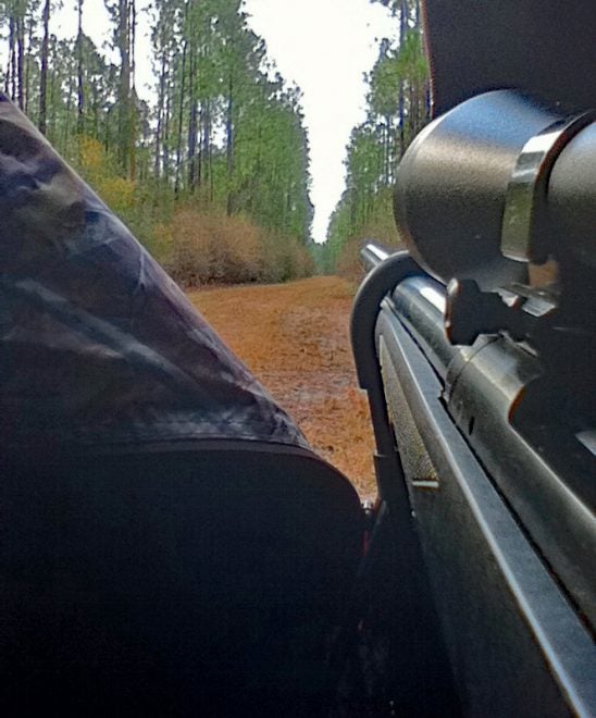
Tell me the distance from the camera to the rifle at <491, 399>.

46.3 cm

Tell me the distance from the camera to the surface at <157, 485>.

52.7 cm

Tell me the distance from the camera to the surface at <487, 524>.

45.5 cm

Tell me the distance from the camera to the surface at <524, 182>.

45.1 cm

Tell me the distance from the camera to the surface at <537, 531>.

45.1 cm

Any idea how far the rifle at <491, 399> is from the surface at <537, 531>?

4.5 cm

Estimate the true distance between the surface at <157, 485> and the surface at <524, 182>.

17.8 cm

